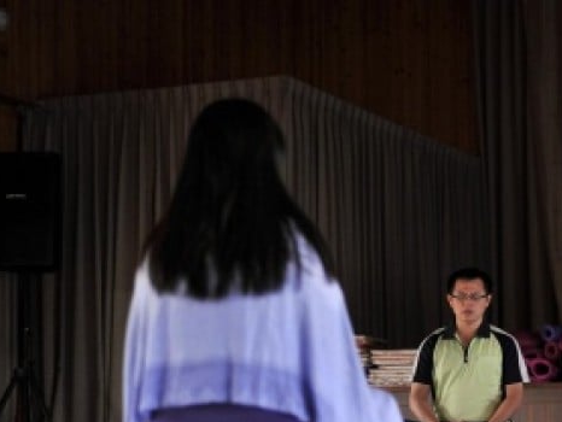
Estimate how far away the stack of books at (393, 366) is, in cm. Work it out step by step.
Edge pixels: (369, 369), (414, 369)
Actual span: about 20.1 cm
Span in the image = 414 - 369 = 45 px
Focal length: about 1530 px
Distance = focal length * actual span / span in the image = 1530 * 20.1 / 45 = 683.4 cm
